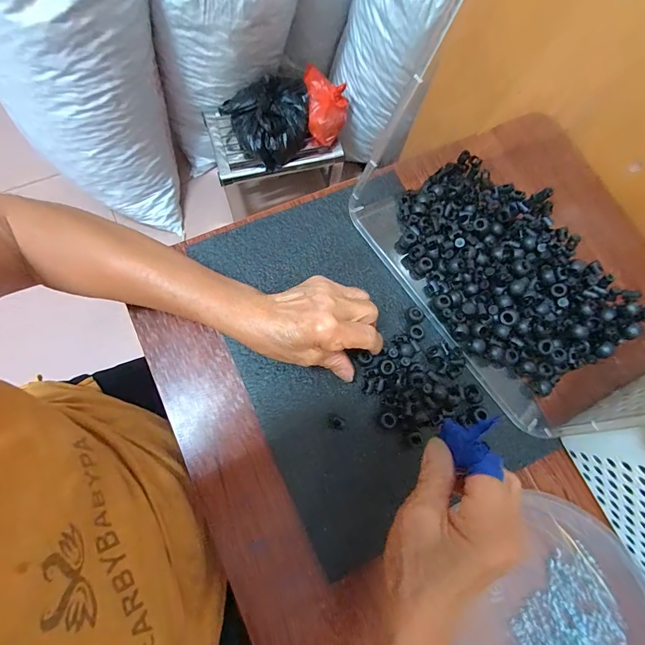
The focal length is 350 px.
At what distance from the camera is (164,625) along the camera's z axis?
244 mm

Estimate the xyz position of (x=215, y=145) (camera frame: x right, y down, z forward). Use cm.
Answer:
(-28.3, -46.9, 91.5)

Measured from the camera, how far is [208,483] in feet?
1.090

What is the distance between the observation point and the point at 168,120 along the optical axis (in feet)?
2.851

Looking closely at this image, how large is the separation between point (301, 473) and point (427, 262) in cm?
24.2

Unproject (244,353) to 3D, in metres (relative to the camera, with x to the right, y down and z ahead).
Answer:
(-0.075, 0.030, 0.333)

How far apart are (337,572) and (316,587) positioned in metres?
0.023

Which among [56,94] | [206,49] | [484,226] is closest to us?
[484,226]

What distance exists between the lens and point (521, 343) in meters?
0.335

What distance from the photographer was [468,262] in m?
0.352

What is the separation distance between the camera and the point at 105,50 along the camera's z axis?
596 mm

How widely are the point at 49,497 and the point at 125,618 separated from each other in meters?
0.090

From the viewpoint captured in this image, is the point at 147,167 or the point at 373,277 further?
the point at 147,167

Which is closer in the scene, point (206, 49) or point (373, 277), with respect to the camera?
point (373, 277)

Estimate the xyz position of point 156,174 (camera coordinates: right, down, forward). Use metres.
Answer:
(-0.404, -0.361, 0.843)

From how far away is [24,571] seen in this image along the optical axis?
0.595 ft

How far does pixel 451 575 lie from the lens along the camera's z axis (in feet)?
0.626

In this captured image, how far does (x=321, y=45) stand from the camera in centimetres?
81.6

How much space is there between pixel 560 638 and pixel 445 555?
214 mm

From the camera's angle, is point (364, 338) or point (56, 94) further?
point (56, 94)

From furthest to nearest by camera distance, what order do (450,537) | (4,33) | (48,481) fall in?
1. (4,33)
2. (48,481)
3. (450,537)

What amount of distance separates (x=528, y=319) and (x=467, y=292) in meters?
0.061

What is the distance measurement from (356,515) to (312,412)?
0.324 feet
